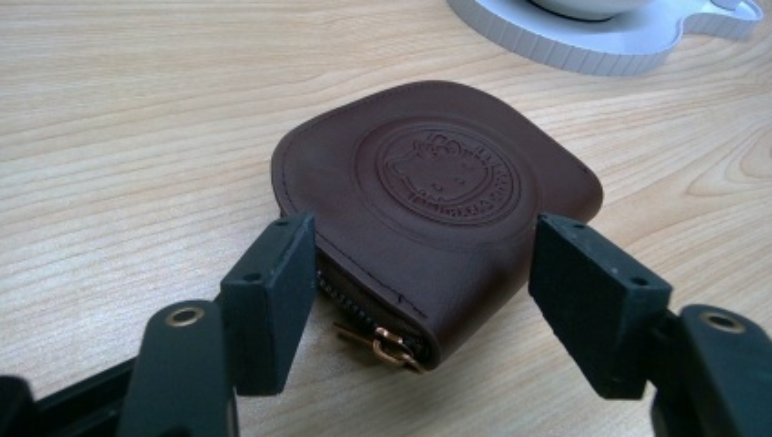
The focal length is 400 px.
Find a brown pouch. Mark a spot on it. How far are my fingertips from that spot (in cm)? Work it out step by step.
Where the fingertips would meet: pixel (419, 245), depth ≈ 11.4 cm
Brown pouch: pixel (425, 172), depth ≈ 13.1 cm
Forward = object depth - fingertip depth = 13.1 - 11.4 = 1.7 cm
Right of the fingertips ≈ 0.3 cm
Down from the fingertips ≈ -2.3 cm
Straight-line distance = √(forward² + right² + down²) = √(1.7² + 0.3² + (-2.3)²) = 2.9 cm
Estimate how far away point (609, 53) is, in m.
0.235
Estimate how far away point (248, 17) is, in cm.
22.2
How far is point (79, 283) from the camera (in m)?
0.123
